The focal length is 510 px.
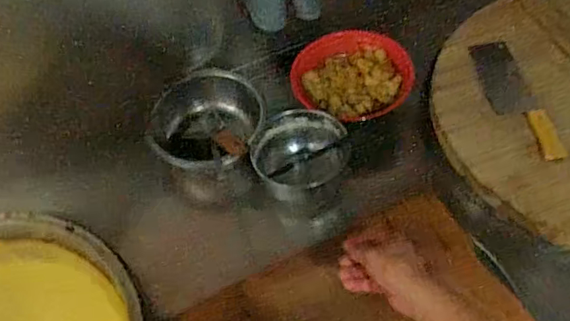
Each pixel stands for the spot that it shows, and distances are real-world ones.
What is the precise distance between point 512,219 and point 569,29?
15.40 inches

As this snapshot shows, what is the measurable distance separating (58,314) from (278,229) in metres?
0.389

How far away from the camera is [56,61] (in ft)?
2.786

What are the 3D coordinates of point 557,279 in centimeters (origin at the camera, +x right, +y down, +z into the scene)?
(37.8, 16.5, 70.7)

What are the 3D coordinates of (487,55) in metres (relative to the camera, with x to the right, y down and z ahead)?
(0.361, -0.186, 0.934)

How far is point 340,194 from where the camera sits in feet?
2.798

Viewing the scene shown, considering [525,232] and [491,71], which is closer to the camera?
[525,232]

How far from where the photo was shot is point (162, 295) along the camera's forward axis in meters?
0.877

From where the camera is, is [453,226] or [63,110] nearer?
[453,226]

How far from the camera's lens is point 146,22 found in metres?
0.880

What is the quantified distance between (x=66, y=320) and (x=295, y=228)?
16.05 inches

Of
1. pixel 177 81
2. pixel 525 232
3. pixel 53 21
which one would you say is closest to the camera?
pixel 525 232

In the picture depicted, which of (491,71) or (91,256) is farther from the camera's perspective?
(491,71)

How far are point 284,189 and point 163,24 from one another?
349 mm

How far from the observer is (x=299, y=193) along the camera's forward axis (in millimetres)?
863

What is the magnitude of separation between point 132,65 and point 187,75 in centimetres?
9.4

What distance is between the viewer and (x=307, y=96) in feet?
3.139

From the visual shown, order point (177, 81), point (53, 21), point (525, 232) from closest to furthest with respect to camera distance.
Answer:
point (525, 232), point (53, 21), point (177, 81)

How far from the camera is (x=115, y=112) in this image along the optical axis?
89.5 cm

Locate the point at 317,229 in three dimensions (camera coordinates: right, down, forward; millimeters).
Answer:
(54, 116, 854)

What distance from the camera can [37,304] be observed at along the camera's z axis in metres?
0.841

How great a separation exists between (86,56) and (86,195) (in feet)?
0.780

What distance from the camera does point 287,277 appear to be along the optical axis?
0.698 m
